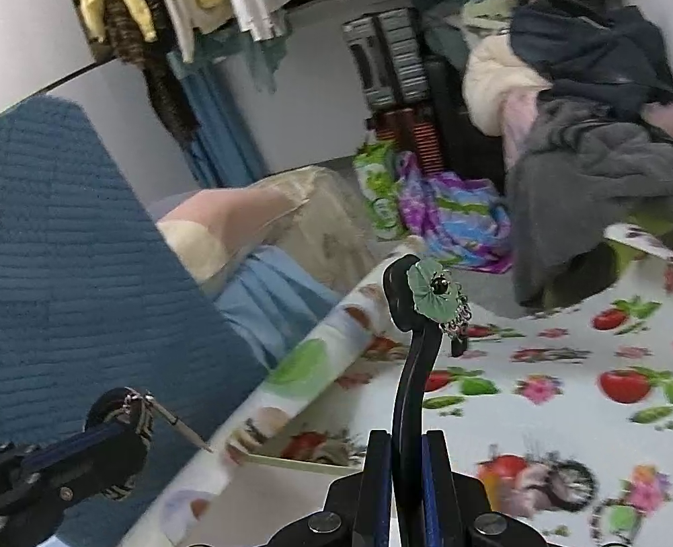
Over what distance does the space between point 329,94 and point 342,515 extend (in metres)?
2.394

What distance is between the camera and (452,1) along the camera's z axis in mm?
1361

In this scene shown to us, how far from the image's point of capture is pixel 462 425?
412mm

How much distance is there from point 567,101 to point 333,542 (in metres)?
0.905

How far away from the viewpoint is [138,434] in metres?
0.144

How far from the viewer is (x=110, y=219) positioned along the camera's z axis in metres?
0.412

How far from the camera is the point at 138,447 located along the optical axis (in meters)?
0.141

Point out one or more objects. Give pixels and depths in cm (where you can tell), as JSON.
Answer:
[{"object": "bangle", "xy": [117, 487]}, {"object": "white box", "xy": [284, 513]}, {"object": "black hair stick", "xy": [407, 385], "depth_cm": 11.2}, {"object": "green flower ornament", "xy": [435, 288], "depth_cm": 11.7}]

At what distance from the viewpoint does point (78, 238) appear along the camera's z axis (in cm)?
37.8

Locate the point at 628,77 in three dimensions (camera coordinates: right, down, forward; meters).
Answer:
(0.575, -0.442, 0.631)

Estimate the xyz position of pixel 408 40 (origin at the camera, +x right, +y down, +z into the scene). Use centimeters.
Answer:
(23.1, -88.5, 136.3)

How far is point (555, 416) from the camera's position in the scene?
14.69 inches

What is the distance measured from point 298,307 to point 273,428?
0.300 m

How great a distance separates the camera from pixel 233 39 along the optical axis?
5.215 feet

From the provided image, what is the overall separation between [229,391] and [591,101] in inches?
33.10

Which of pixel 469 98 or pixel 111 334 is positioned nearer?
pixel 111 334

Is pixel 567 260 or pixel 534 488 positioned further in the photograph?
pixel 567 260

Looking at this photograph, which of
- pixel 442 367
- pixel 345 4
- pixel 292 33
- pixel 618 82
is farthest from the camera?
pixel 292 33
